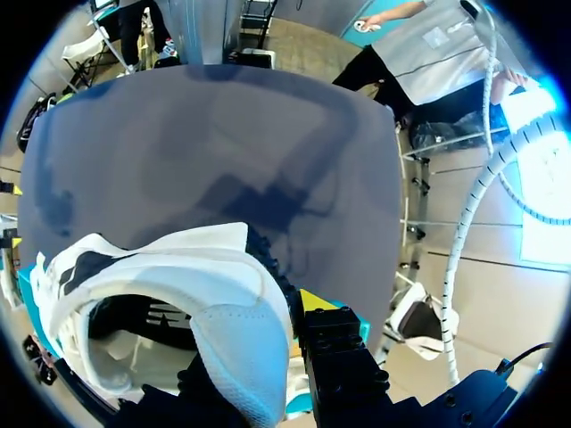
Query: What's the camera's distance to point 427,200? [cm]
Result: 155.4cm
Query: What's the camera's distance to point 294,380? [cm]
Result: 34.3cm
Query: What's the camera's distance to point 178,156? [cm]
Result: 36.6cm
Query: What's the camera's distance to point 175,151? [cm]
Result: 36.3cm
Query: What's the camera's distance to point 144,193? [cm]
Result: 34.4cm
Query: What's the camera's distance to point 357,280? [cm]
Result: 48.9cm
